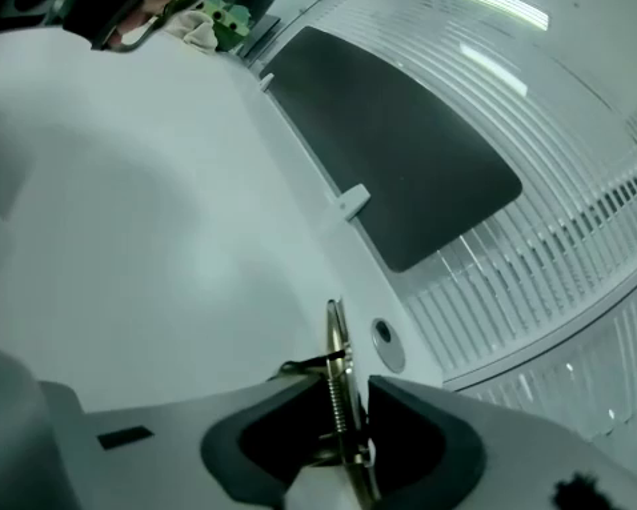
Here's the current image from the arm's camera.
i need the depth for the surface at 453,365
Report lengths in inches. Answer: Approximately 11.2 inches.
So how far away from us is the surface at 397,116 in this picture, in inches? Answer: Approximately 12.2 inches.
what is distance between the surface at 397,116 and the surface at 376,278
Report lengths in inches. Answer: Approximately 11.7 inches.
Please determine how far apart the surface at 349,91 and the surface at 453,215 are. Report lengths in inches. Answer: Approximately 13.5 inches.
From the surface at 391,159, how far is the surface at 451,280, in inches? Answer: Approximately 9.3 inches.
